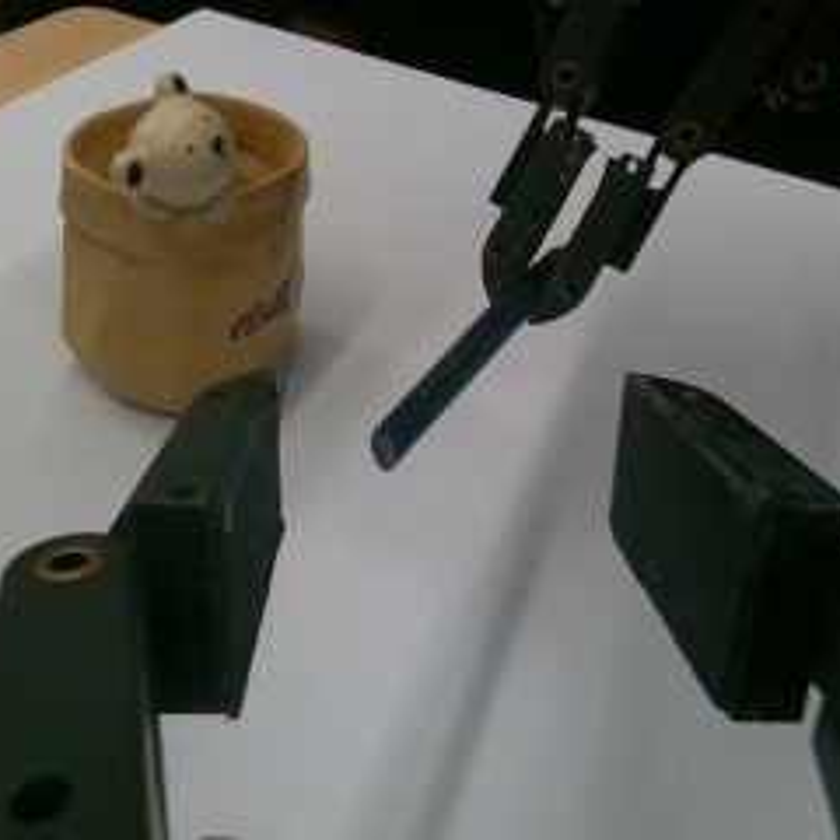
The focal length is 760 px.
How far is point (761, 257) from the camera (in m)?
0.38
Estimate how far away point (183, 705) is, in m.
0.07
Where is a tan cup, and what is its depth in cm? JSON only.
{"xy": [187, 281], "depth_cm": 21.9}
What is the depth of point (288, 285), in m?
0.26
